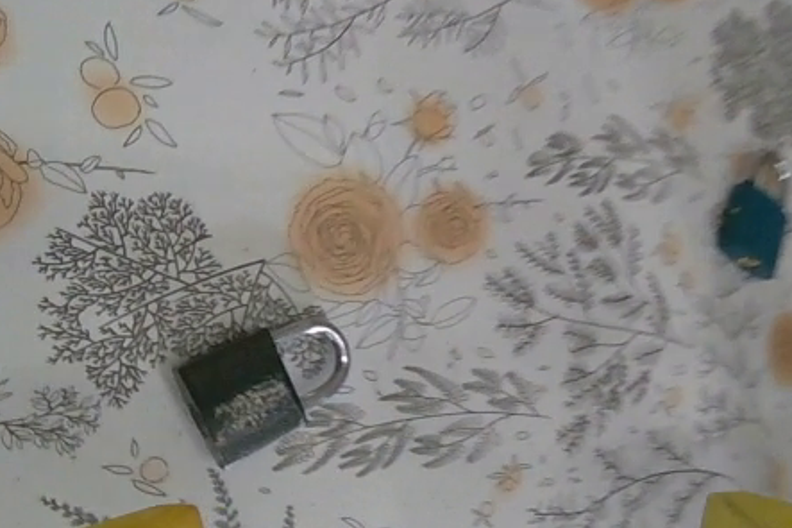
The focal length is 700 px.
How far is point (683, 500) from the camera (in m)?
0.32
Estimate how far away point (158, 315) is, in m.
0.20
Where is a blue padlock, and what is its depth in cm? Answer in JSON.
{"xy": [751, 224], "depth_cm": 33.3}
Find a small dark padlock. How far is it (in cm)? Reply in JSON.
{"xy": [260, 382], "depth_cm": 20.0}
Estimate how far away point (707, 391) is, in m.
0.33
